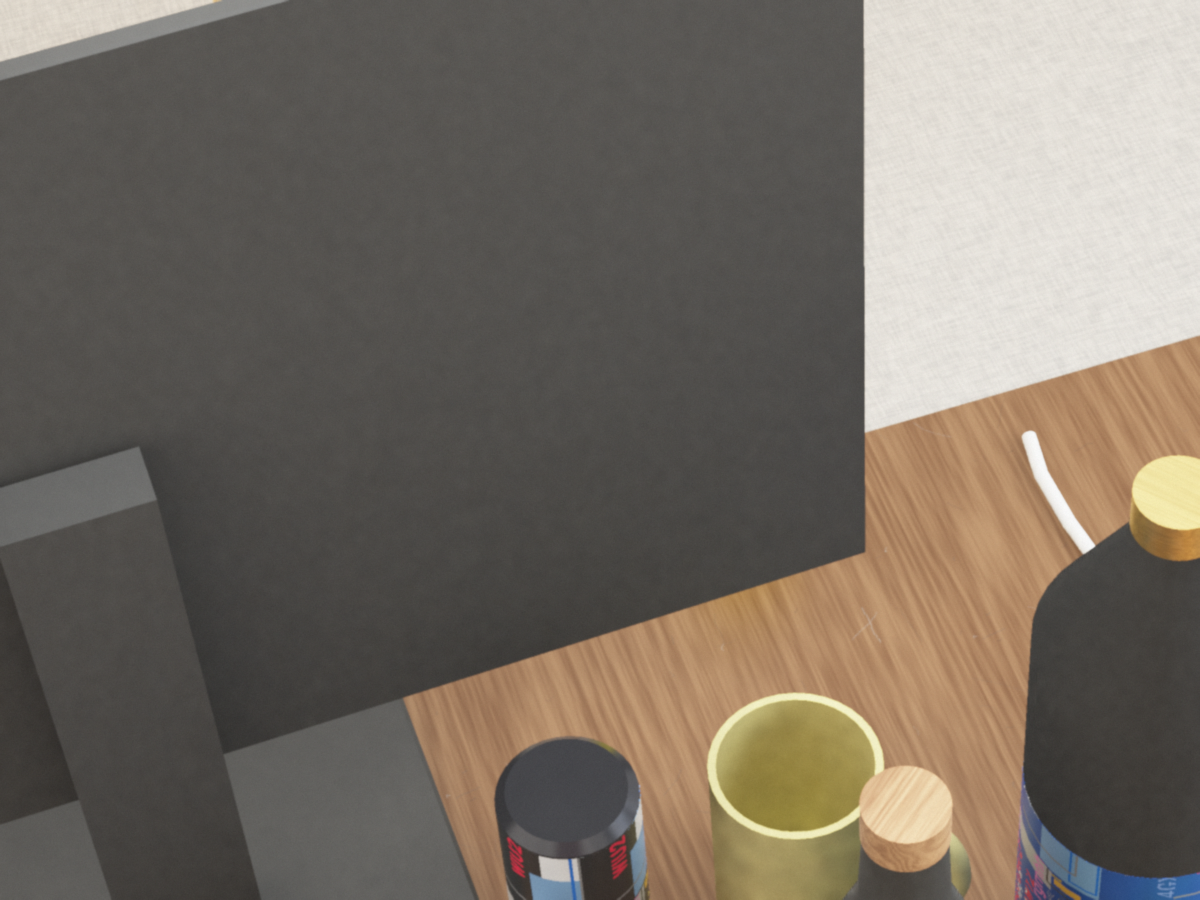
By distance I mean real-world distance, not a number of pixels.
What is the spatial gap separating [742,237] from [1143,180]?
67.89 inches

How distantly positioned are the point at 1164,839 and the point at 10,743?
42.1cm

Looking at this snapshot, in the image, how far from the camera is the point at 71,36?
3026 millimetres

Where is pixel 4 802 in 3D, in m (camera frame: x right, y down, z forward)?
(-0.224, 0.132, 1.253)

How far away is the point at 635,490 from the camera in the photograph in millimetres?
1242

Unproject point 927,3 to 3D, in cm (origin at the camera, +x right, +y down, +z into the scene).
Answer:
(29.3, -39.9, 298.3)

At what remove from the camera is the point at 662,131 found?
1108 millimetres

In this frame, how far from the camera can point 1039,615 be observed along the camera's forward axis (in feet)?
3.665

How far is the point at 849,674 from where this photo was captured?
1397 millimetres

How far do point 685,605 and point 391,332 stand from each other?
0.734 feet

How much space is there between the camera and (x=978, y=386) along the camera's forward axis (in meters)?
2.692

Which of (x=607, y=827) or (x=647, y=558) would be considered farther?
(x=647, y=558)

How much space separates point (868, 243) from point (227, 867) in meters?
1.595

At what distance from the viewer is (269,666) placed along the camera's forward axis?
49.07 inches

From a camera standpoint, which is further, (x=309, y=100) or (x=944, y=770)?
(x=944, y=770)

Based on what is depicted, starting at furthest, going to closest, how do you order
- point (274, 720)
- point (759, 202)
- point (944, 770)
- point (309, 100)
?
point (944, 770), point (274, 720), point (759, 202), point (309, 100)

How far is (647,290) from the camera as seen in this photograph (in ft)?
3.816

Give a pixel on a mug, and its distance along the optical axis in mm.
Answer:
[794,789], 1321 mm
